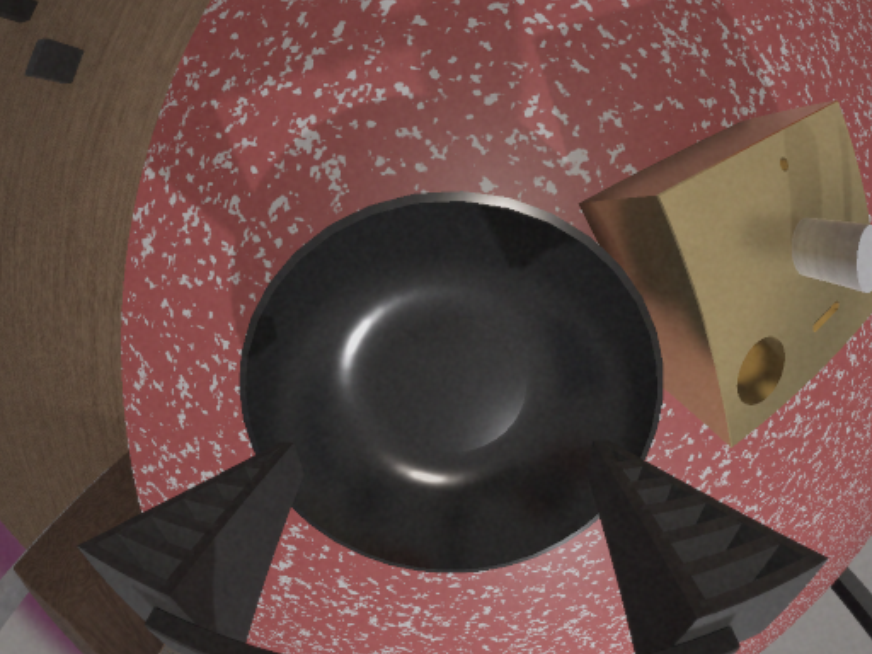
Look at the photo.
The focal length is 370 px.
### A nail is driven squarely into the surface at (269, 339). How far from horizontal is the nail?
28°

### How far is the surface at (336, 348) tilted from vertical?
57°

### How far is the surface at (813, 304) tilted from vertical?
89°

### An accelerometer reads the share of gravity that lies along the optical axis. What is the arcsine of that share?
74°

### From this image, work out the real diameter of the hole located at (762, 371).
3 cm

